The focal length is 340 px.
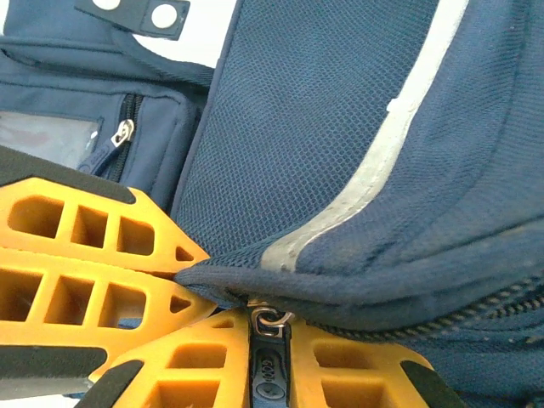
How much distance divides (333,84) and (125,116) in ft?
0.381

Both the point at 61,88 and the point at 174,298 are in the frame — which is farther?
the point at 61,88

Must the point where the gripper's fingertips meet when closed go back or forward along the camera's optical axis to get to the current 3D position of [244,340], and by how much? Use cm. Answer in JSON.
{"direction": "back", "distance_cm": 2.3}

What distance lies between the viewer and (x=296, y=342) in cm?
7.0

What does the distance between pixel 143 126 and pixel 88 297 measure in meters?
0.117

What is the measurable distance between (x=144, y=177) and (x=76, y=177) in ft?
0.279

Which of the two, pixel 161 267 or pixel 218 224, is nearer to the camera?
pixel 161 267

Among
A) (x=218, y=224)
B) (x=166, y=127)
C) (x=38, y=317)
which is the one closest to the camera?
(x=38, y=317)

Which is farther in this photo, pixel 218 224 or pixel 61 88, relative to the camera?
pixel 61 88

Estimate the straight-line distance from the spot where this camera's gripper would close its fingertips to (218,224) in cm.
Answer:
4.6

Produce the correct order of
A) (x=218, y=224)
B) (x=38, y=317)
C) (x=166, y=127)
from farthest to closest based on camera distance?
(x=166, y=127), (x=218, y=224), (x=38, y=317)

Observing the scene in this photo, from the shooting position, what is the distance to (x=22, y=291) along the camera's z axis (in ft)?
0.255

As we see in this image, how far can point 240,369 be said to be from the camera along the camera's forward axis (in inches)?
2.39

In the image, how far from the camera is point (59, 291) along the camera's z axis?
0.252 feet

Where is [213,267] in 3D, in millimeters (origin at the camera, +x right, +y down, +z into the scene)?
(-14, 16, 82)

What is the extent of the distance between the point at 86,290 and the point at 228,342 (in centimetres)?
3.9

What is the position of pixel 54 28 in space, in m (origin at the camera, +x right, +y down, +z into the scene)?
(-0.135, -0.109, 0.208)

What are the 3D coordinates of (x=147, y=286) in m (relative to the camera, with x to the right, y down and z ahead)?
(-0.032, 0.022, 0.087)

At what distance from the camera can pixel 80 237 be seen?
3.47 inches

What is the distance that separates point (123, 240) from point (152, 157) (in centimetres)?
8.6

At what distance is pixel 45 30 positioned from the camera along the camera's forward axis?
0.210 meters

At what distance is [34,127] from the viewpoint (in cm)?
20.4

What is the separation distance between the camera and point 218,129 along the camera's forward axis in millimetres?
141

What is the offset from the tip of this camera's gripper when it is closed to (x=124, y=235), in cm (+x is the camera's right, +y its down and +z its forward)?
(-4.3, -2.4, 0.4)

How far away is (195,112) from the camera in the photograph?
175 mm

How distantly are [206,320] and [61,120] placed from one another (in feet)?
0.586
